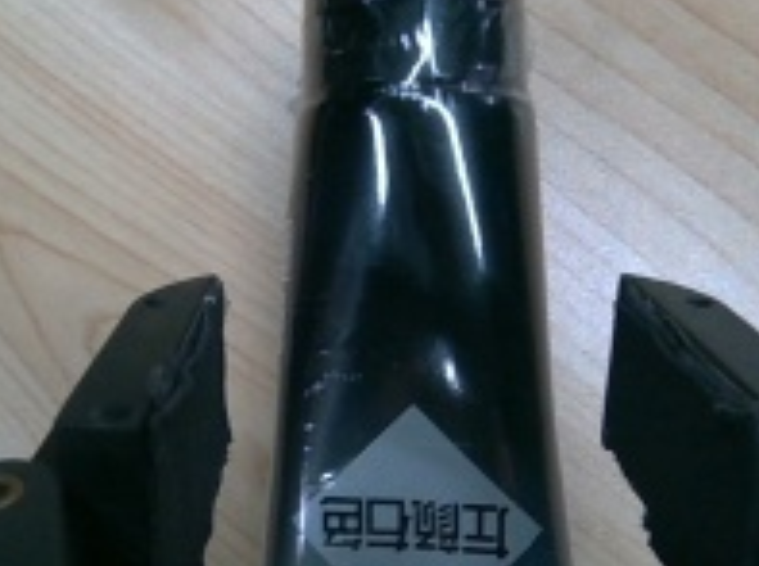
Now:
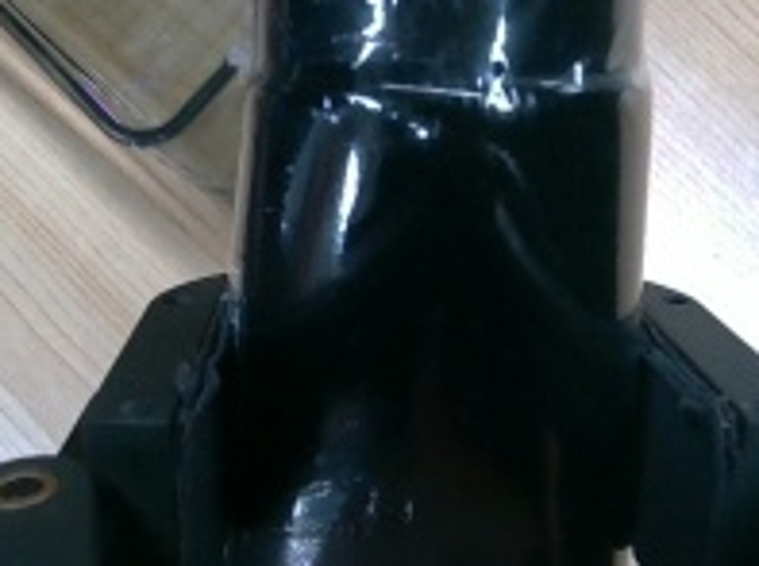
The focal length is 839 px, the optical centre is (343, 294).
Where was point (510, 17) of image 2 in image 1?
moved
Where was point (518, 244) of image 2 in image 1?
moved
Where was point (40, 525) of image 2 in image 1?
on the gripper
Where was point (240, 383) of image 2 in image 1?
on the gripper
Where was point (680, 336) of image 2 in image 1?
on the gripper
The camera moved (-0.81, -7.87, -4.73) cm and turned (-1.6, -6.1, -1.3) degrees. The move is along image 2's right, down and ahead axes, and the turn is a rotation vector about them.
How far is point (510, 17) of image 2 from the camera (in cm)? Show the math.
Match in image 1: it moved, so can't triangulate
Depth by eye ≈ 7.6 cm
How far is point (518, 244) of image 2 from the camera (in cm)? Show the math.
Match in image 1: it moved, so can't triangulate
Depth by eye ≈ 7.8 cm
